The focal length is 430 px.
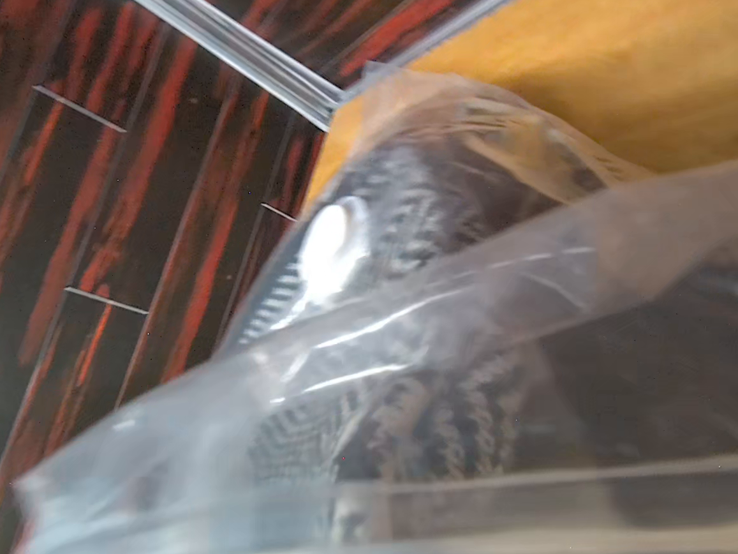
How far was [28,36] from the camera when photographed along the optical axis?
58.5 cm

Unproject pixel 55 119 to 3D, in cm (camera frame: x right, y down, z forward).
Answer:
(-44.3, -20.5, 60.1)

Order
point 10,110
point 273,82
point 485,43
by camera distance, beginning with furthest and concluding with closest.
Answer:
point 273,82
point 10,110
point 485,43

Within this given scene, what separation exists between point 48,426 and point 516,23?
2.482 feet

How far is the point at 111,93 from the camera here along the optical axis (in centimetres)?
63.8

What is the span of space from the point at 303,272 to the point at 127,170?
0.545m

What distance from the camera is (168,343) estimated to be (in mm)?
683

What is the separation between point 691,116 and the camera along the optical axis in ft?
0.829

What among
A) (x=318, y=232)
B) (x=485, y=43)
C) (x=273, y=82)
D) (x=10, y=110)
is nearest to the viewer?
(x=318, y=232)

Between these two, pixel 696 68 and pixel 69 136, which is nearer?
pixel 696 68

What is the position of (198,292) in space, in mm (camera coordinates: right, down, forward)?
(-286, 26, 706)

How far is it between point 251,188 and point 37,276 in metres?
0.340

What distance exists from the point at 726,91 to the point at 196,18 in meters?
0.685

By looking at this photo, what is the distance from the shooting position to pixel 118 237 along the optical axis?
64.4 cm

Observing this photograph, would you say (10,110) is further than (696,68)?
Yes

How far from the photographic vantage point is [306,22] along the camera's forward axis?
24.79 inches

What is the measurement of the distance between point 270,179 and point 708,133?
25.30 inches

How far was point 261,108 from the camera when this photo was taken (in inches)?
29.82

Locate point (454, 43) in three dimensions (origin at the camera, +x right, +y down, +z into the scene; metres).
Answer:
(0.092, -0.235, 0.486)

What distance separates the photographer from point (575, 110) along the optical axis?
1.049 feet

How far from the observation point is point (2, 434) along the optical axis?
0.567 metres

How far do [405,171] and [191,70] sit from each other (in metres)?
0.616
